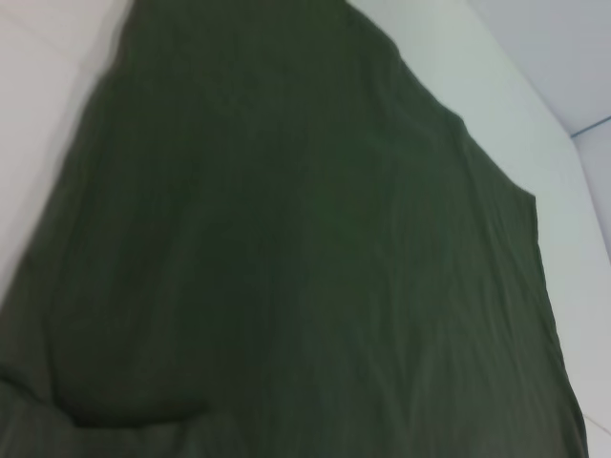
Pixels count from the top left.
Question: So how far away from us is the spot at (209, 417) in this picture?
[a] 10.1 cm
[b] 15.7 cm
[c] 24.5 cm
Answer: [c]

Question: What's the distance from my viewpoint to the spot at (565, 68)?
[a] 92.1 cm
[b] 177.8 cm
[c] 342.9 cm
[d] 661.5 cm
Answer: [a]

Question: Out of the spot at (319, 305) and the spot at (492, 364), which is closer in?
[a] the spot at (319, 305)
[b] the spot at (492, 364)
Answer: [a]

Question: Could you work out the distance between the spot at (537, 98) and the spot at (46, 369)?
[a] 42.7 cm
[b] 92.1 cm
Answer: [b]

